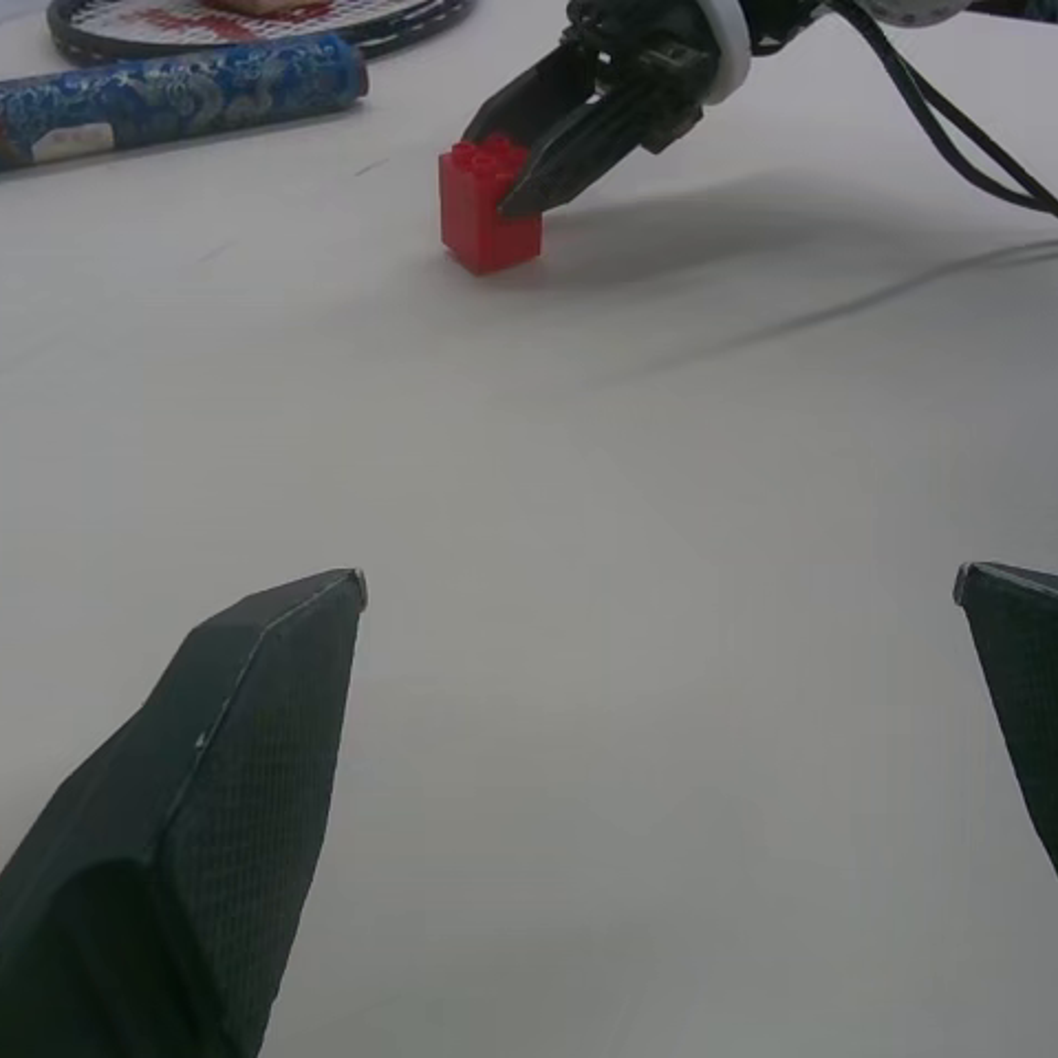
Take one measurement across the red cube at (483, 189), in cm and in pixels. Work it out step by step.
True span ~ 4.7 cm
Opposite edges: (474, 145), (500, 270)
Apparent span = sqrt((500 - 474)**2 + (270 - 145)**2) = 128 px
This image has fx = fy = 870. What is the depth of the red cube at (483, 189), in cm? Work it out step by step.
Distance from the camera = focal length * true span / apparent span = 870 * 4.7 / 128 = 31.9 cm
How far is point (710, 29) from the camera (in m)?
0.299
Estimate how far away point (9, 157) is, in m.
0.420
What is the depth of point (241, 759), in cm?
6.7
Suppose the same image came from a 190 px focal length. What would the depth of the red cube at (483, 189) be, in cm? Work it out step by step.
Distance from the camera = focal length * true span / apparent span = 190 * 4.7 / 128 = 7.0 cm
